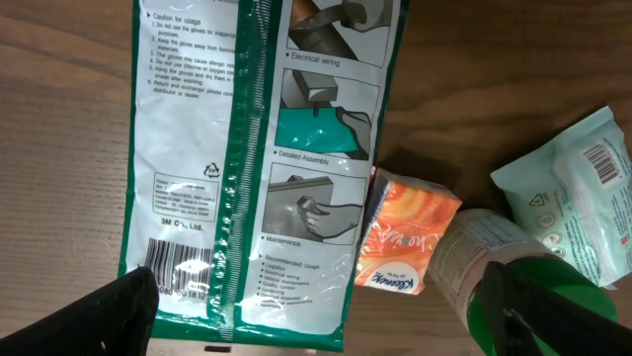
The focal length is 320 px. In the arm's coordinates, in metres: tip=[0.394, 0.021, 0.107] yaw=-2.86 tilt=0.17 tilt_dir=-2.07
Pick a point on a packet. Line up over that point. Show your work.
Packet: at (249, 169)
Going straight down, the gripper lands at: (296, 196)
Error right in the image ≈ -0.024 m
Error up in the image ≈ 0.013 m
Image right, in the arm's axes = (cos(yaw), sin(yaw)) = (cos(-2.86), sin(-2.86)) = (-0.961, -0.278)
Image up, in the arm's axes = (-sin(yaw), cos(yaw)) = (0.278, -0.961)
Move = error right × image right + error up × image up = -0.024 × (-0.961, -0.278) + 0.013 × (0.278, -0.961) = (0.027, -0.006) m
Target = tip + move = (0.394, 0.021) + (0.027, -0.006) = (0.421, 0.015) m
Distance to move = √(0.027² + (-0.006)²) = 0.028 m
Lined up already (within 0.02 m)? 0.028 ≥ 0.02, so no
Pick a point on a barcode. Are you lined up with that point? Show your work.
Barcode: at (179, 262)
Going straight down, the gripper lands at: (296, 196)
Error right in the image ≈ -0.065 m
Error up in the image ≈ -0.038 m
Image right, in the arm's axes = (cos(yaw), sin(yaw)) = (cos(-2.86), sin(-2.86)) = (-0.961, -0.278)
Image up, in the arm's axes = (-sin(yaw), cos(yaw)) = (0.278, -0.961)
Move = error right × image right + error up × image up = -0.065 × (-0.961, -0.278) + (-0.038) × (0.278, -0.961) = (0.052, 0.055) m
Target = tip + move = (0.394, 0.021) + (0.052, 0.055) = (0.446, 0.076) m
Distance to move = √(0.052² + 0.055²) = 0.076 m
Lined up (within 0.02 m)? 0.076 ≥ 0.02, so no
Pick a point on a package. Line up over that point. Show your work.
Package: at (565, 184)
Going straight down, the gripper lands at: (296, 196)
Error right in the image ≈ 0.174 m
Error up in the image ≈ -0.003 m
Image right, in the arm's axes = (cos(yaw), sin(yaw)) = (cos(-2.86), sin(-2.86)) = (-0.961, -0.278)
Image up, in the arm's axes = (-sin(yaw), cos(yaw)) = (0.278, -0.961)
Move = error right × image right + error up × image up = 0.174 × (-0.961, -0.278) + (-0.003) × (0.278, -0.961) = (-0.168, -0.045) m
Target = tip + move = (0.394, 0.021) + (-0.168, -0.045) = (0.226, -0.024) m
Distance to move = √((-0.168)² + (-0.045)²) = 0.174 m
Lined up already (within 0.02 m)? 0.174 ≥ 0.02, so no
